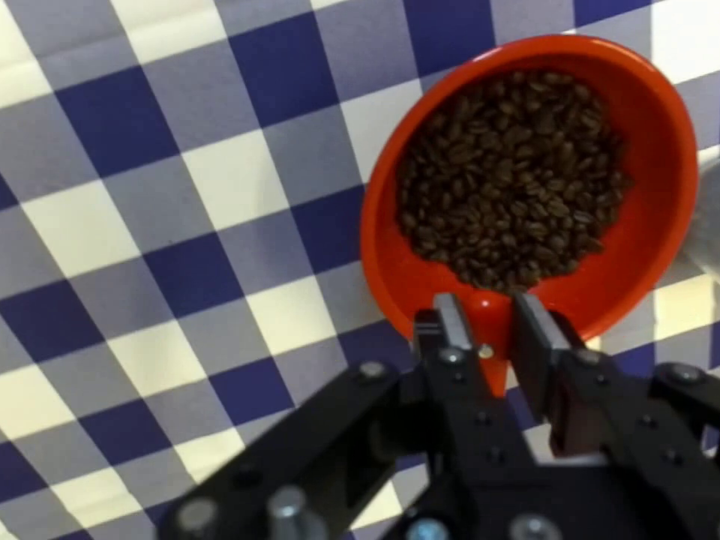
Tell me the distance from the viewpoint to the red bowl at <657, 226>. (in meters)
~0.27 meters.

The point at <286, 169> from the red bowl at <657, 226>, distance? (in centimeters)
~19 centimeters.

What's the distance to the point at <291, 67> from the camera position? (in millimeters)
~257 millimeters.

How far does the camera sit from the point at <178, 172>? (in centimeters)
~27 centimeters.

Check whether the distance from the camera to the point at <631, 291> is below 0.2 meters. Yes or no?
No.

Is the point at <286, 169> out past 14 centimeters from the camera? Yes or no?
Yes.

